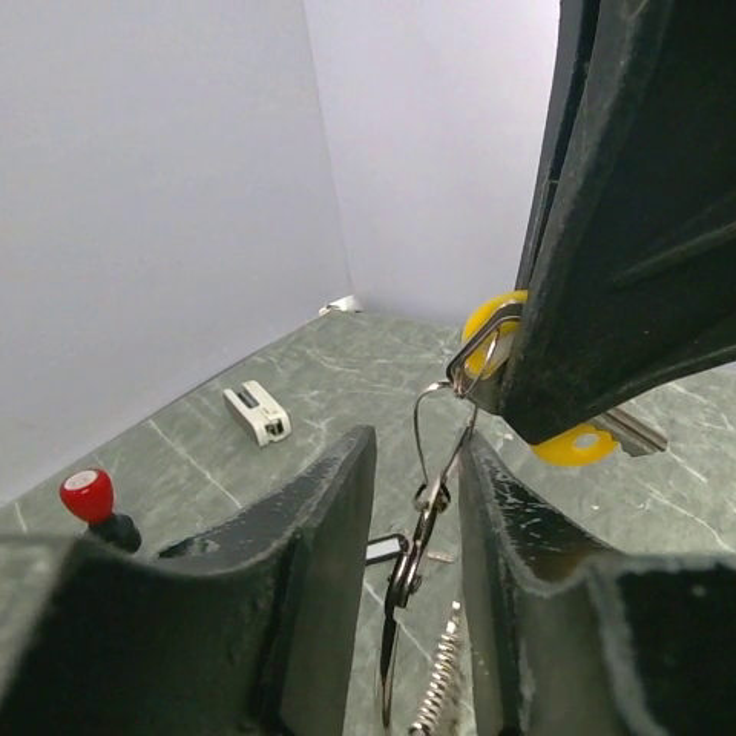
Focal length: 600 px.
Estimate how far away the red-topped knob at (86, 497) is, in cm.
45.3
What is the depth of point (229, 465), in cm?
58.4
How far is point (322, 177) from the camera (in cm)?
85.7
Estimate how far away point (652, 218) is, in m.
0.091
